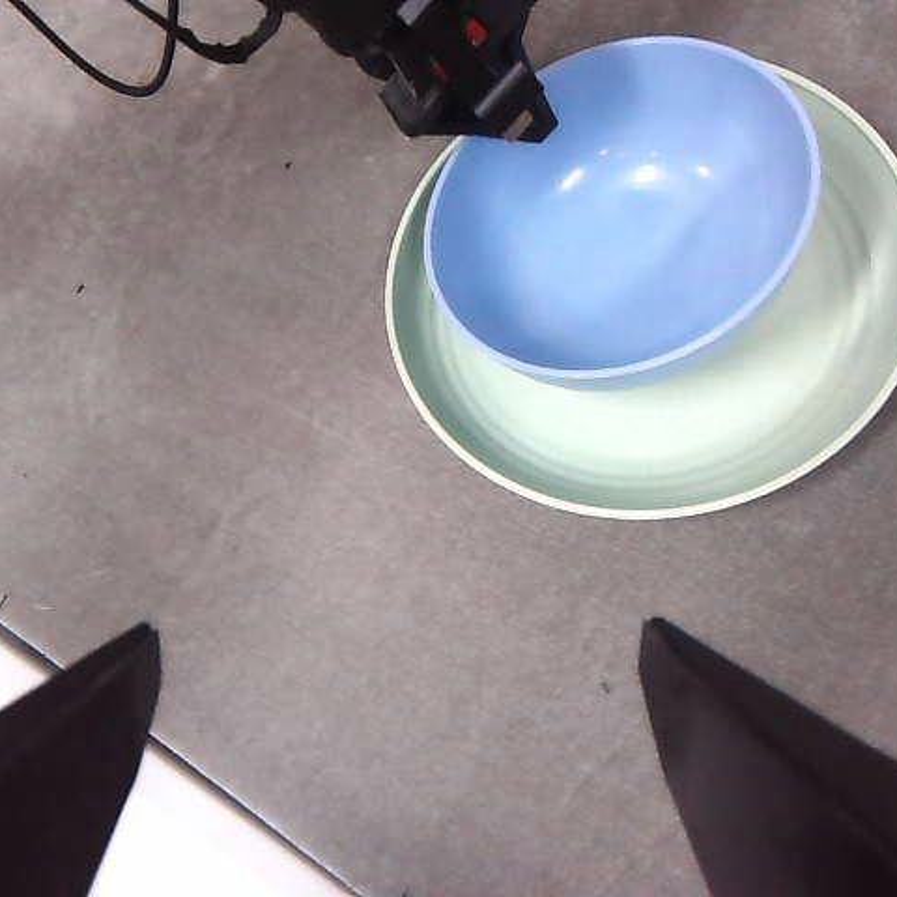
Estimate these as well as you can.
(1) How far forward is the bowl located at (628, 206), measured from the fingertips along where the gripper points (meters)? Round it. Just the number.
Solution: 0.27
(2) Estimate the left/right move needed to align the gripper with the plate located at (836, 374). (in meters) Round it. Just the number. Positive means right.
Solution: +0.16
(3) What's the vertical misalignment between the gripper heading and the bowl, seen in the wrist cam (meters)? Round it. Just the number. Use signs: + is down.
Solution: -0.04
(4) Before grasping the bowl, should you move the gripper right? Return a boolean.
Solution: true
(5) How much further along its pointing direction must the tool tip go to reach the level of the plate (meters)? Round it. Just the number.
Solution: 0.20
